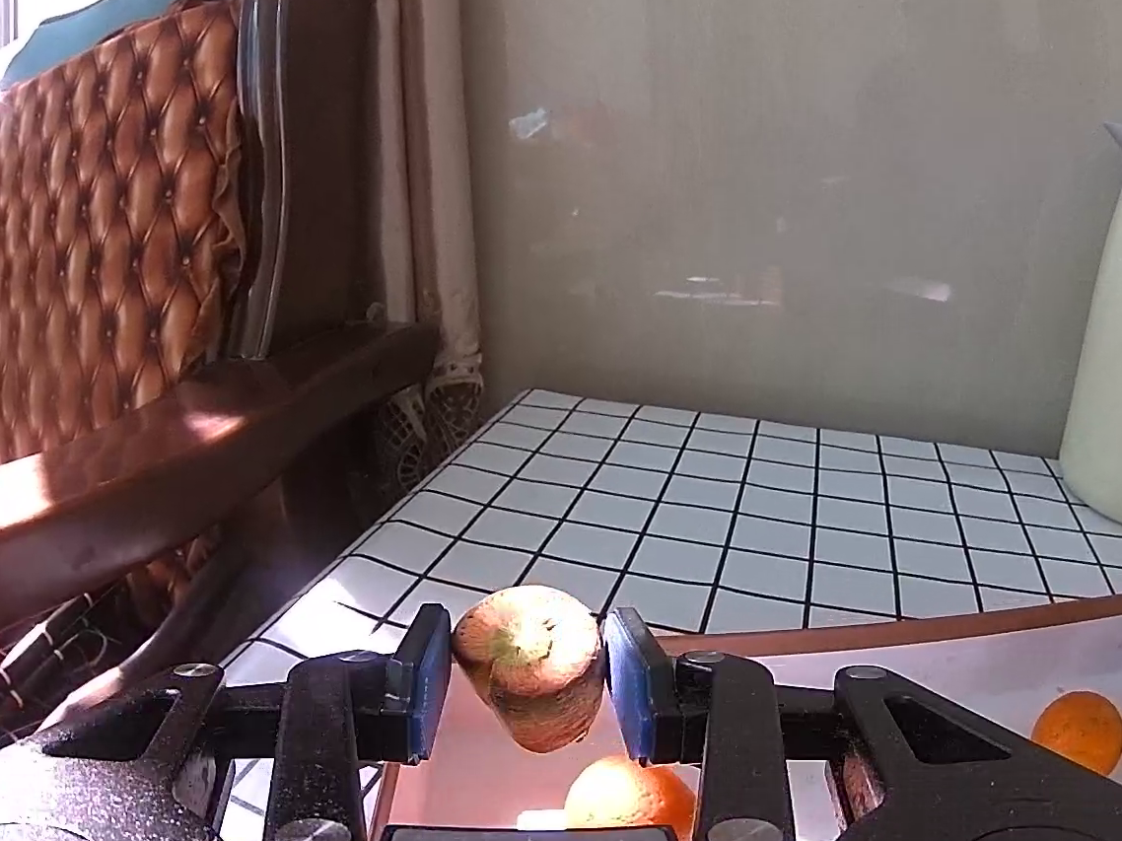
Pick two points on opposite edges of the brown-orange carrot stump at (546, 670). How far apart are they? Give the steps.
True span ~ 3.4 cm
Edges: (491, 595), (588, 727)
Apparent span = sqrt((588 - 491)**2 + (727 - 595)**2) = 164 px
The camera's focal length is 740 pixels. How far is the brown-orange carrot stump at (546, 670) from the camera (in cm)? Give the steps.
Depth = focal length * true span / apparent span = 740 * 3.4 / 164 = 15.3 cm
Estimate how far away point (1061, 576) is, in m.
0.334
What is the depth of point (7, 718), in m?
0.377
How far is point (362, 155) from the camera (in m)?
0.537
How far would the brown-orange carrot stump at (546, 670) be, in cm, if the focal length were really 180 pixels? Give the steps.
Depth = focal length * true span / apparent span = 180 * 3.4 / 164 = 3.7 cm
